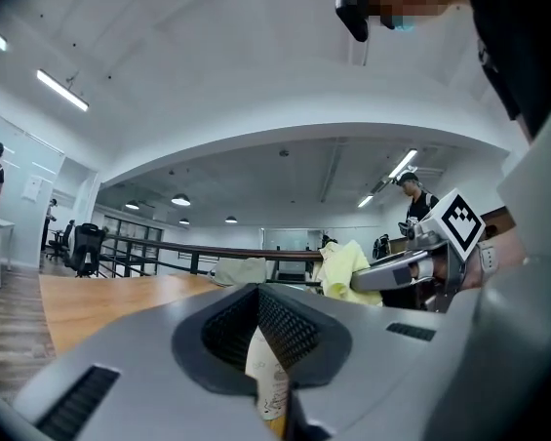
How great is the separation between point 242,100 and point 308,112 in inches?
37.38

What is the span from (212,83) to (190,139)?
134.1 cm

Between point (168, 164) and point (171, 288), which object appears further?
point (168, 164)

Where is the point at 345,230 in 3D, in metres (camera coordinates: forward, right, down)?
(5.337, 2.631, 0.401)

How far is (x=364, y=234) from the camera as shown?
5.192 m

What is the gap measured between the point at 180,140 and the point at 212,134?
545mm

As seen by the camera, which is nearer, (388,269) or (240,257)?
(388,269)

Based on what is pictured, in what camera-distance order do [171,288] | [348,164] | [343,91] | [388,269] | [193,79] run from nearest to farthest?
[388,269]
[171,288]
[343,91]
[193,79]
[348,164]

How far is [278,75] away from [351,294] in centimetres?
250.5

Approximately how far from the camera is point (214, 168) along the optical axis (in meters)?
3.914

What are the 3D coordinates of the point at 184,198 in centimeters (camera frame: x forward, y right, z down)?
(356.2, -247.9, -58.6)

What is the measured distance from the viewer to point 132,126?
2147 millimetres

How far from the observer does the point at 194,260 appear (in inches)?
48.76

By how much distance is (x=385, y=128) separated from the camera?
1173mm

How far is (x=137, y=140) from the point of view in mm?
1987

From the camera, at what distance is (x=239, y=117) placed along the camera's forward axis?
1.478 meters

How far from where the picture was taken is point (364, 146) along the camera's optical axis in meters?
3.010
